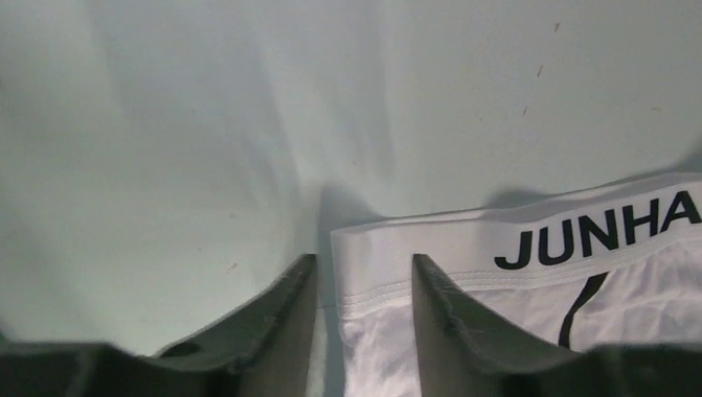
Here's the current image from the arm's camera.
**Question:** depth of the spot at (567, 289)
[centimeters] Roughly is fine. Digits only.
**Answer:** 20

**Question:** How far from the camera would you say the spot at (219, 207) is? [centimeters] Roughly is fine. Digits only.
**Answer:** 16

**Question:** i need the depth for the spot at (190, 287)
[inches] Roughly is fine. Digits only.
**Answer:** 6

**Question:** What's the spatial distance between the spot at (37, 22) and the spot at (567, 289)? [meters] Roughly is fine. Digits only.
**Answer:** 0.22

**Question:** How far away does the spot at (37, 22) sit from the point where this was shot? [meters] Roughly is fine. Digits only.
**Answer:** 0.13

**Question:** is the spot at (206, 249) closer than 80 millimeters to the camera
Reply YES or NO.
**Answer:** NO.

